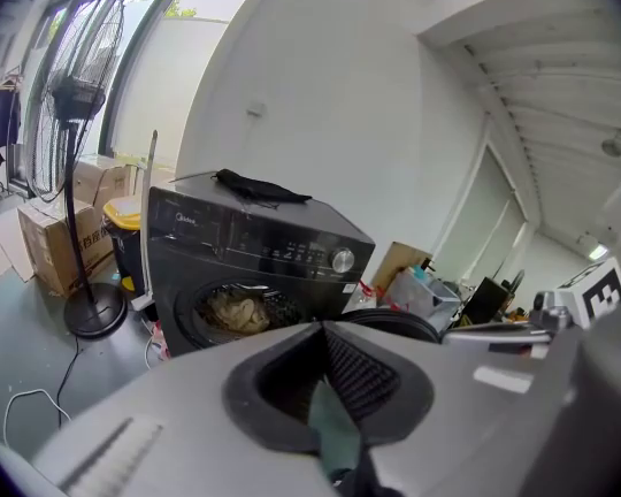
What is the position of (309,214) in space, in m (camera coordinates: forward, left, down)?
(0.508, 0.002, -0.101)

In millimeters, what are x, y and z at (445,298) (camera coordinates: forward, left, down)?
(1121, -1048, 400)

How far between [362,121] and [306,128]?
37.2 cm

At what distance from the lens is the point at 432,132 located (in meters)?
1.02

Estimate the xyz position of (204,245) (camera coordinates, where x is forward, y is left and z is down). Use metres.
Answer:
(0.349, 0.234, -0.005)

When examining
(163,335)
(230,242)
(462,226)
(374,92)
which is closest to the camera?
(230,242)

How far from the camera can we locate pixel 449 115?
3.185 ft

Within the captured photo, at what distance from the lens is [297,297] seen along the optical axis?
472 millimetres

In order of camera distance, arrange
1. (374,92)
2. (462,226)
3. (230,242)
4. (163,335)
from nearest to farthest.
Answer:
(230,242), (163,335), (374,92), (462,226)

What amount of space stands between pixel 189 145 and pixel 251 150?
36.5cm

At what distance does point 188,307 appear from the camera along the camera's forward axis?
0.44 metres

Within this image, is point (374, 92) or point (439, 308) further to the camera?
point (439, 308)

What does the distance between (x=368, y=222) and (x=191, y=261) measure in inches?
46.03

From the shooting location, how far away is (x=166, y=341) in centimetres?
48.1

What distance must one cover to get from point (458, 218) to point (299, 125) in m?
1.85

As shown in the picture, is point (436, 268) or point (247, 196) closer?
point (247, 196)

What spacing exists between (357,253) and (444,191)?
4.823 ft

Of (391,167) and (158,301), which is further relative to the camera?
(391,167)

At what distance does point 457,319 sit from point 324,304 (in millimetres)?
1792

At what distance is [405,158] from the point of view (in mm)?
1079

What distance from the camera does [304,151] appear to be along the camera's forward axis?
939 millimetres

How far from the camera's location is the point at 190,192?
1.057ft

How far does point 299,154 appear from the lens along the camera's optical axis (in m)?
0.94
